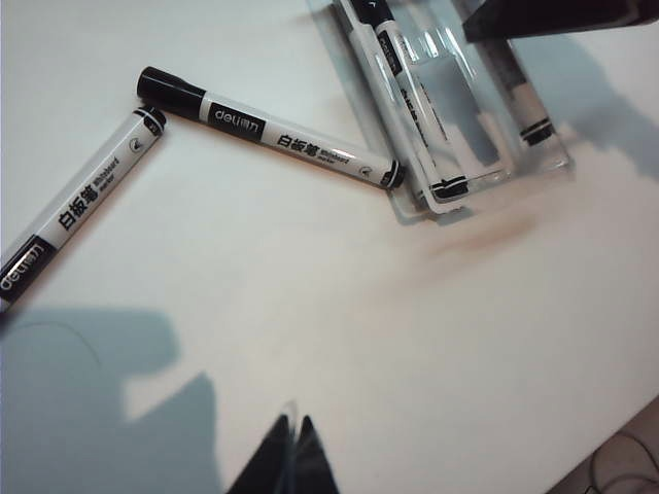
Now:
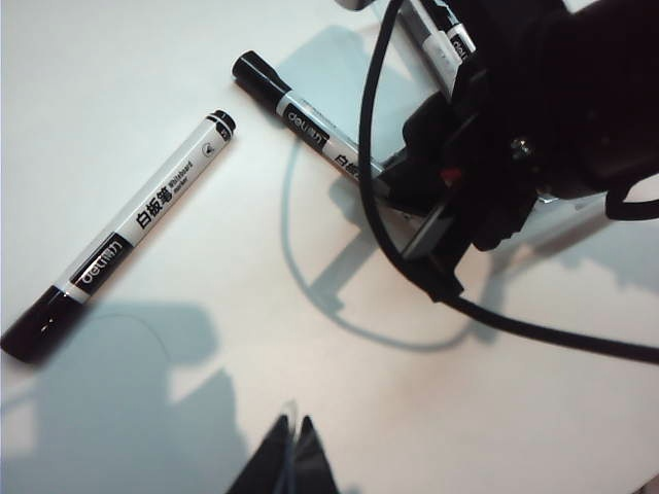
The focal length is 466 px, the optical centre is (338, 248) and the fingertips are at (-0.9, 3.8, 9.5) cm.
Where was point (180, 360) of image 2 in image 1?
[135, 372]
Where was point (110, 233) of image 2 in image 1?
[30, 236]
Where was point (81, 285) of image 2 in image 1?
[1, 292]
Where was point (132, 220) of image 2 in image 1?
[54, 222]
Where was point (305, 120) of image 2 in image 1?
[235, 114]
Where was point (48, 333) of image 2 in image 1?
out of view
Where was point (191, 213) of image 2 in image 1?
[121, 213]
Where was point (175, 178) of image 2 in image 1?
[100, 176]
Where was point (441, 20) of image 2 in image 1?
[371, 14]
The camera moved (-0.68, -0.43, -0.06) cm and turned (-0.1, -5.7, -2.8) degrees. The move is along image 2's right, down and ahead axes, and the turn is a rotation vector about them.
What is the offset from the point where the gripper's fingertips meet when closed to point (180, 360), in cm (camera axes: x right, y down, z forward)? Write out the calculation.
In image 1: (135, 372)
Lens distortion: small
Without the rotation = (135, 372) rotated by (0.1, 5.7, 2.8) degrees = (183, 358)
Disparity in x = 183 - 180 = 3 px, too small to triangulate
Depth by eye ≈ 21.4 cm
Right of the camera = (x - centre x) × depth / focal length = (180 - 338) × 21.4 / 466 = -7.3 cm
Down from the camera = (y - centre y) × depth / focal length = (360 - 248) × 21.4 / 466 = 5.1 cm
Offset = (right, down, depth) - fingertips = (-7.3, 5.1, 21.4) - (-0.9, 3.8, 9.5) = (-6.4, 1.3, 11.9) cm
Between the fingers? no
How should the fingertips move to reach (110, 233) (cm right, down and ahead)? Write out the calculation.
In image 1: (30, 236)
Lens distortion: small
Without the rotation = (30, 236) rotated by (0.1, 5.7, 2.8) degrees = (94, 223)
Disparity in x = 94 - 110 = -16 px
Pixels from centre = 94 - 338 = -244 px
Depth = (focal length × move right - pixels from centre × move ahead) / disparity = (466 × (-0.68) - (-244) × (-0.06)) / (-16) = (-316.88 - 14.64) / (-16) = -331.52 / (-16) = 20.7 cm
Right of the camera = (x - centre x) × depth / focal length = (110 - 338) × 20.7 / 466 = -10.1 cm
Down from the camera = (y - centre y) × depth / focal length = (233 - 248) × 20.7 / 466 = -0.7 cm
Offset = (right, down, depth) - fingertips = (-10.1, -0.7, 20.7) - (-0.9, 3.8, 9.5) = (-9.2, -4.5, 11.2) cm
Between the fingers? no
